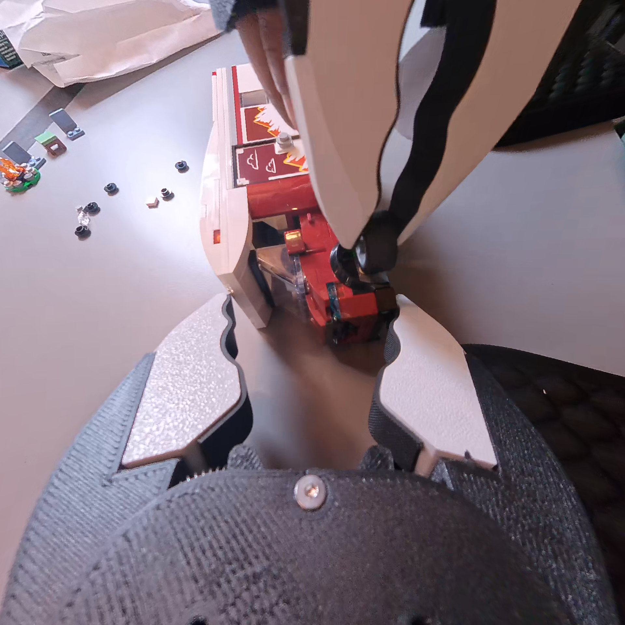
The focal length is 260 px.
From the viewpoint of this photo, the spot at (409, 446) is 66 millimetres away.
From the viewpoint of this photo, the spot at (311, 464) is 133 millimetres away.
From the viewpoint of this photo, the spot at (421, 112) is 79 millimetres away.
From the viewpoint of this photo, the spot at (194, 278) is 190 millimetres away.
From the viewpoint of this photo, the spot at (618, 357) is 141 millimetres away.
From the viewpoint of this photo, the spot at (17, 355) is 175 millimetres away.
